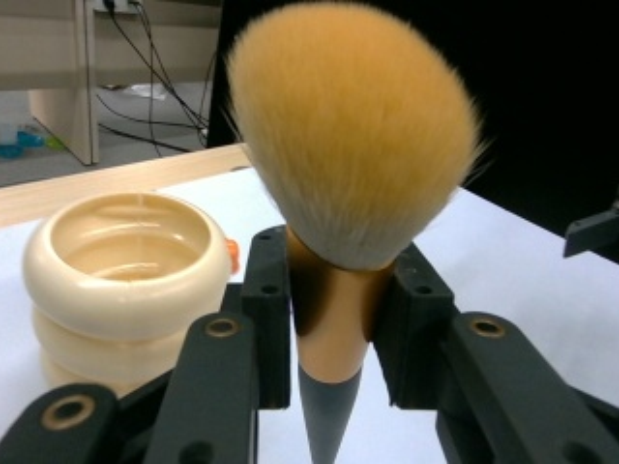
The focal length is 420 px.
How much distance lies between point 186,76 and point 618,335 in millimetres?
1816

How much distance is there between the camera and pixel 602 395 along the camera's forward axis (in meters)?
0.34

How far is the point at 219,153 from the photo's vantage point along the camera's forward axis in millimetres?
595

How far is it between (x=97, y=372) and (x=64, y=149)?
1.91 m

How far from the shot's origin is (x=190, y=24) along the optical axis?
1.70 meters

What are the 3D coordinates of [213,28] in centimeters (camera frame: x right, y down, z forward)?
(-41.2, -87.7, 178.4)

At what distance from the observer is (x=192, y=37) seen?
1.74 m

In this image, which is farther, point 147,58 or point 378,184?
point 147,58

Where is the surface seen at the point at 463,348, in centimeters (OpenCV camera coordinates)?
(2.4, 1.8, 6.7)

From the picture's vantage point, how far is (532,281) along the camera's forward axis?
463 mm

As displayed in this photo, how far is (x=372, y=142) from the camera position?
61 millimetres

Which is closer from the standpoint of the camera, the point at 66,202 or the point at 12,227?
the point at 12,227

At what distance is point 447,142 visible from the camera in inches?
2.55

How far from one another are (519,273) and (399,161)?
0.46m

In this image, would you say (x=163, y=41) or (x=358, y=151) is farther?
(x=163, y=41)

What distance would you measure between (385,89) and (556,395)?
47mm

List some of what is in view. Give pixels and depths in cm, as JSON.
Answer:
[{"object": "makeup brush", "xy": [353, 145], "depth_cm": 6.2}]

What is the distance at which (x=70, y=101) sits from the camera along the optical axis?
5.317 ft
